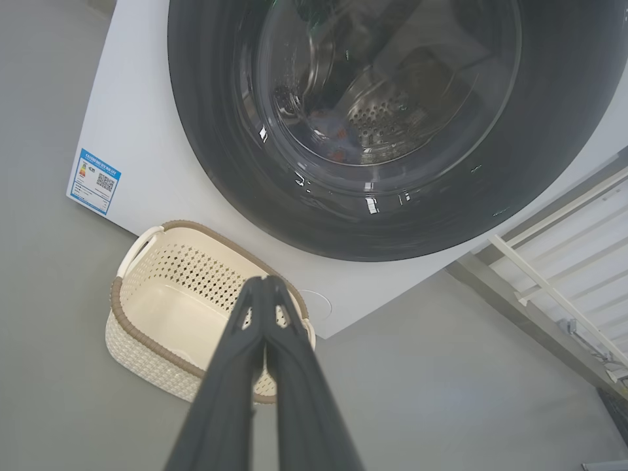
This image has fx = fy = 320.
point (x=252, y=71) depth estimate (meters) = 0.388
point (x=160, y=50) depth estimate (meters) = 0.362
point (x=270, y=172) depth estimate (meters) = 0.434
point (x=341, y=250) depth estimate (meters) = 0.489
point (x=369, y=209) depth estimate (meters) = 0.473
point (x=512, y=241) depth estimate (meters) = 1.530
